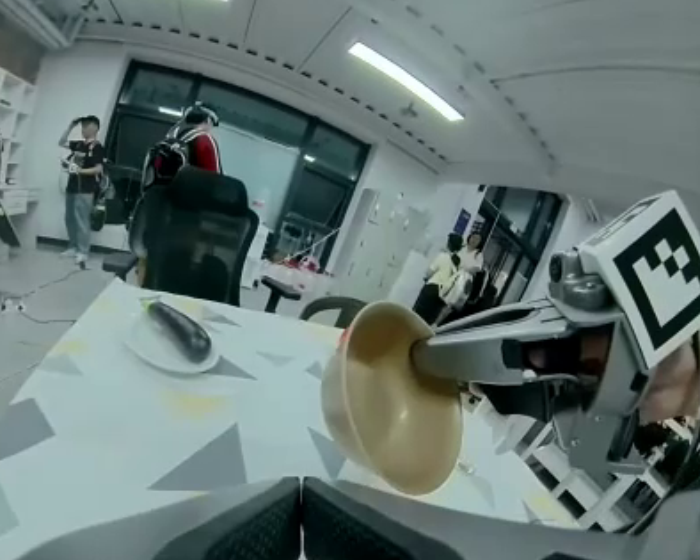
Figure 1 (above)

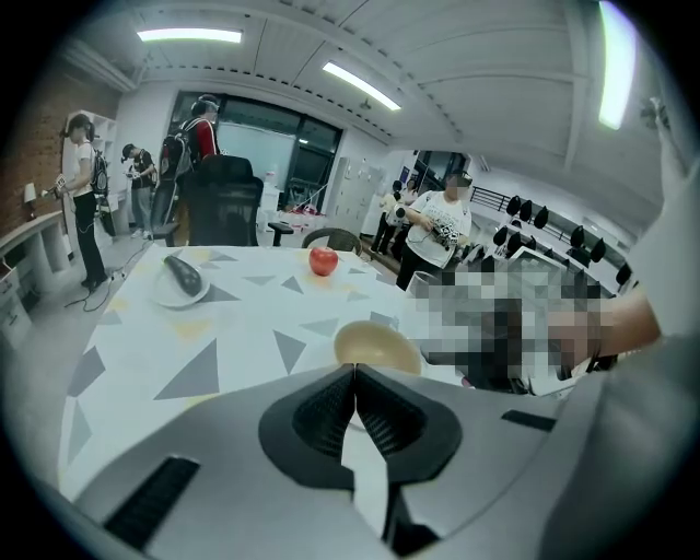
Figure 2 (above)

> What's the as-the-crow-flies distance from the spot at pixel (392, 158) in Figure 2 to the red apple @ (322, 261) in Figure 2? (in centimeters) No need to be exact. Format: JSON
{"estimate_cm": 455}
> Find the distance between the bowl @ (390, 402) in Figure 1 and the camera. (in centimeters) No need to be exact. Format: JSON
{"estimate_cm": 18}
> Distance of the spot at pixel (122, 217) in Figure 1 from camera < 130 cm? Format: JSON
{"estimate": false}
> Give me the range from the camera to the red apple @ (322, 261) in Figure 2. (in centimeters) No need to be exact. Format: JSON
{"estimate_cm": 42}
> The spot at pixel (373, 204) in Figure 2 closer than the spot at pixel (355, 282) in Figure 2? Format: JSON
{"estimate": false}
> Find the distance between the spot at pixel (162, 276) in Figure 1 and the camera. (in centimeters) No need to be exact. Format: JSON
{"estimate_cm": 97}
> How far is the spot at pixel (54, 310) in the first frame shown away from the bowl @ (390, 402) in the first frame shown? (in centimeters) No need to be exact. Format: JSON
{"estimate_cm": 234}
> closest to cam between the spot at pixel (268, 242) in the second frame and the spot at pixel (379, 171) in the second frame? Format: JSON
{"estimate": "spot at pixel (268, 242) in the second frame"}
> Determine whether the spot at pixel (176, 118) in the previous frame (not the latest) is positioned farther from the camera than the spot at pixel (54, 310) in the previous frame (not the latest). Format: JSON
{"estimate": true}
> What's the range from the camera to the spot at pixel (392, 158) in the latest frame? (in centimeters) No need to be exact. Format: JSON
{"estimate_cm": 355}
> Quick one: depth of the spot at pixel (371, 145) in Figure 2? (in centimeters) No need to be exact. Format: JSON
{"estimate_cm": 318}
